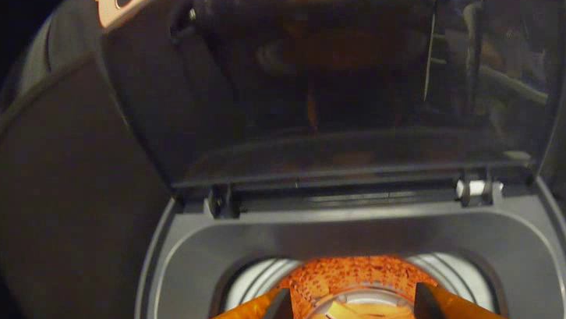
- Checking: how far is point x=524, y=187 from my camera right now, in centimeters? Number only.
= 15.5
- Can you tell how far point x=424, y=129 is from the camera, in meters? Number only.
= 0.166
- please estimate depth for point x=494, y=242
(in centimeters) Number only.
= 15.6
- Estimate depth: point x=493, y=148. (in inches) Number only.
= 6.1
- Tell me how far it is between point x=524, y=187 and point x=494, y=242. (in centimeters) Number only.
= 7.2
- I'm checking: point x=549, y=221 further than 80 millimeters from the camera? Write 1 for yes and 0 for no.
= 1
